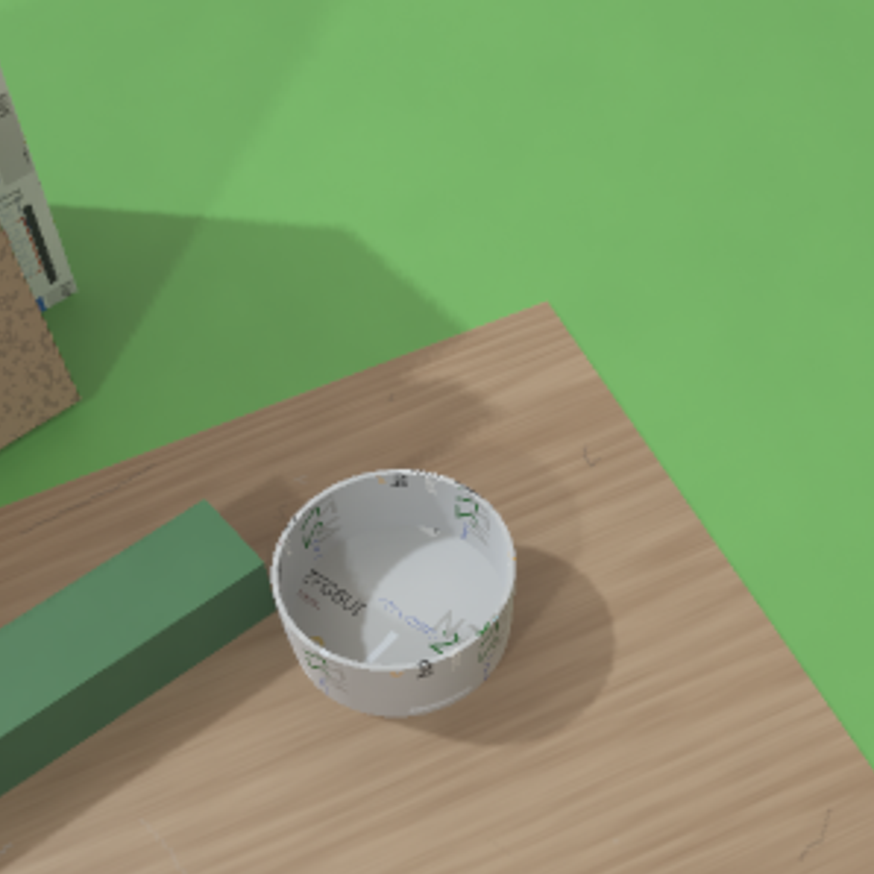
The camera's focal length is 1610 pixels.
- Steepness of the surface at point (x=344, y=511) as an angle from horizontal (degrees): 87
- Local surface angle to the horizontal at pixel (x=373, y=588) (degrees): 0
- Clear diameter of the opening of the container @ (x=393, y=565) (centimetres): 4
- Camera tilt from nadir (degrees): 40
